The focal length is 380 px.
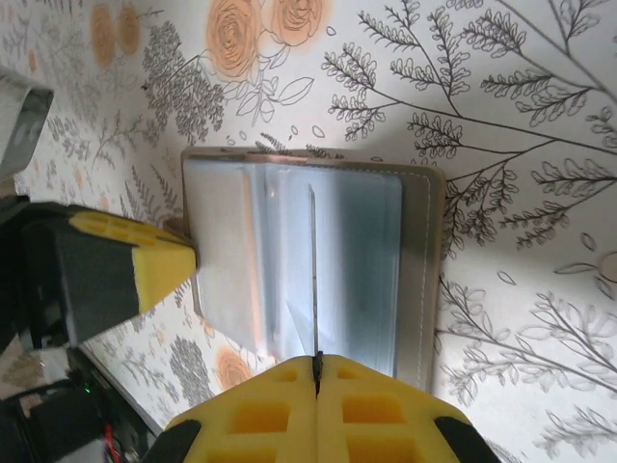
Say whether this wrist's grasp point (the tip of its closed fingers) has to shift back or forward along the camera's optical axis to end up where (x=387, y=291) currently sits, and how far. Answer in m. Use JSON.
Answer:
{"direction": "forward", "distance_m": 0.043}

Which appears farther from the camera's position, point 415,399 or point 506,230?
point 506,230

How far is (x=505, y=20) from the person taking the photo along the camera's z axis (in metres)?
0.10

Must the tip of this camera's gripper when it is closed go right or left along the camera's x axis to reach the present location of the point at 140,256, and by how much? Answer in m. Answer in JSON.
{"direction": "left", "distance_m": 0.083}

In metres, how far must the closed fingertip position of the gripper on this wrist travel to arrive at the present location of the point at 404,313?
0.05

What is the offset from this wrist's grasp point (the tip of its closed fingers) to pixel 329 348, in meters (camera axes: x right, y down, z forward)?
(0.006, 0.015, 0.067)

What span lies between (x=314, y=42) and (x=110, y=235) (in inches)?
5.05

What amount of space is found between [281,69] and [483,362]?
0.446 feet

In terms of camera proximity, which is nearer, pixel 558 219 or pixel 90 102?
pixel 558 219

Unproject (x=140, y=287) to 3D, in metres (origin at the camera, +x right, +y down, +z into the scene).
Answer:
(-0.084, 0.028, 0.183)

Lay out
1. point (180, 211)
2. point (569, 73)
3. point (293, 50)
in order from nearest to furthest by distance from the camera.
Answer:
1. point (569, 73)
2. point (293, 50)
3. point (180, 211)

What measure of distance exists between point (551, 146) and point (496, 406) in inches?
3.36

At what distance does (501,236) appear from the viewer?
0.372ft

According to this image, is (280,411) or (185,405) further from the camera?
(185,405)

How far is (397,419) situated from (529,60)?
0.315ft

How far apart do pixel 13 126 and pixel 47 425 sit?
1.136ft

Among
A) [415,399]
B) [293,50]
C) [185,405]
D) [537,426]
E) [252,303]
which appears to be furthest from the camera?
[185,405]

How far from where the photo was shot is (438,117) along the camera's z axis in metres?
0.12

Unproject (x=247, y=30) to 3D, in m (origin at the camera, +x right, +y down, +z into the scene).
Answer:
(-0.029, -0.090, 0.167)

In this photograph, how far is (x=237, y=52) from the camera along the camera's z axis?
174 millimetres

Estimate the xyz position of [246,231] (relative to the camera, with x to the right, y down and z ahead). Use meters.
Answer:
(-0.031, 0.000, 0.181)

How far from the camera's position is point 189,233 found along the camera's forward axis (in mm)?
222

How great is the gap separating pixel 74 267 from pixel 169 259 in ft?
0.14

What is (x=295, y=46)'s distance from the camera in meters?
0.15

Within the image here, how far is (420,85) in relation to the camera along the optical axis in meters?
0.12

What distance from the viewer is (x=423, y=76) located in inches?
4.70

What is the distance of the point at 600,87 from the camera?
0.300 feet
